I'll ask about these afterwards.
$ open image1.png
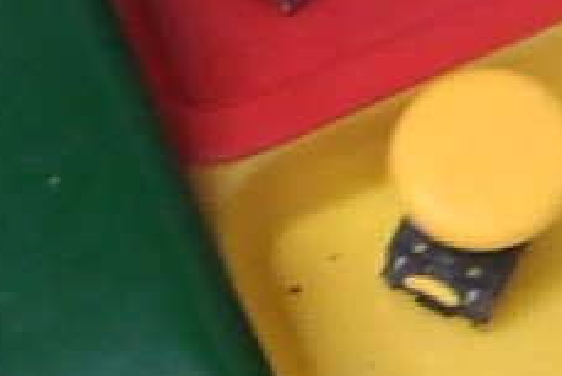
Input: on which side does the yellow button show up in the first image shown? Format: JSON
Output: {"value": "right"}
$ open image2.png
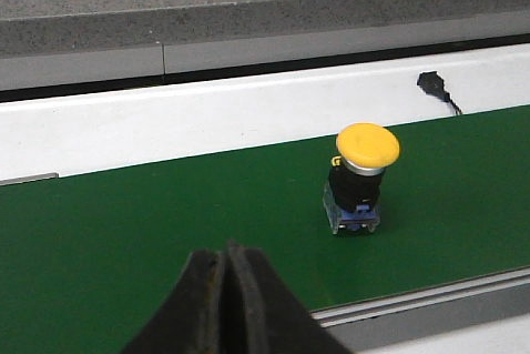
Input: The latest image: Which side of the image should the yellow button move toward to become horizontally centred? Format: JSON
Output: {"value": "left"}
